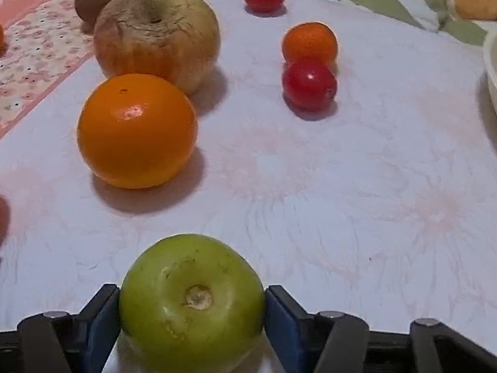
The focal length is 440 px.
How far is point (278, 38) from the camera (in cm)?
30.1
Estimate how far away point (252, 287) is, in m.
0.13
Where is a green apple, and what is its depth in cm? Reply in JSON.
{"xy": [191, 302], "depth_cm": 12.5}
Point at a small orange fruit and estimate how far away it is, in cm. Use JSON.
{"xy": [313, 38], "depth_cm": 25.3}
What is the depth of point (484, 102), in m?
0.25
